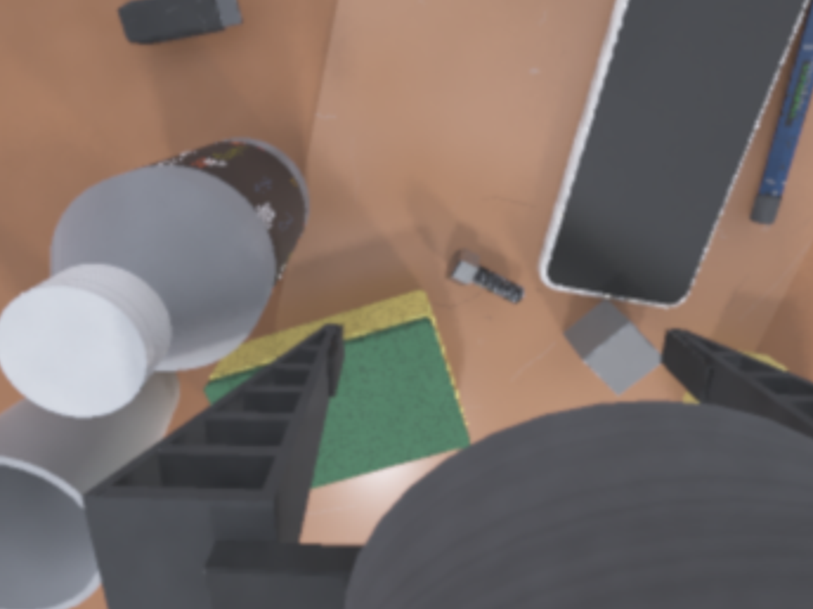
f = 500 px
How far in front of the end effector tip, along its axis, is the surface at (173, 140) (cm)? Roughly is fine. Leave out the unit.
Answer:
8
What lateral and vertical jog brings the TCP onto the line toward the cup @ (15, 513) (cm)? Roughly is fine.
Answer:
left: 20, down: 9
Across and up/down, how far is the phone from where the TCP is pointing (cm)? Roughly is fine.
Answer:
right: 9, up: 7
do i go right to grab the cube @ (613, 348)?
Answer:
Yes
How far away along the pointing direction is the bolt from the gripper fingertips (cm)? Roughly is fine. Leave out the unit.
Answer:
8
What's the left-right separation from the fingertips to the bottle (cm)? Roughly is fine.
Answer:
left: 9
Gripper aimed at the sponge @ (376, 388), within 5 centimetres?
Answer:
No
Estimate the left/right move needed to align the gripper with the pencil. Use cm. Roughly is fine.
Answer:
right: 14
